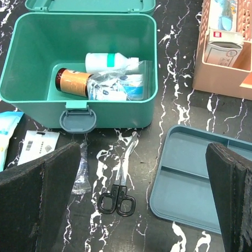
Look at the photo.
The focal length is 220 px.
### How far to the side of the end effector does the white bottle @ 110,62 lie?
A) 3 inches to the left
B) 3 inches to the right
A

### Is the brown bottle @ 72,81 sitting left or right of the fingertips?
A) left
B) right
A

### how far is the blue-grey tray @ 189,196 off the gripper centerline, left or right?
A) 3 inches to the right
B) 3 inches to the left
A

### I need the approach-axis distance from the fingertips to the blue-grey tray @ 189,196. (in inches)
2 inches.

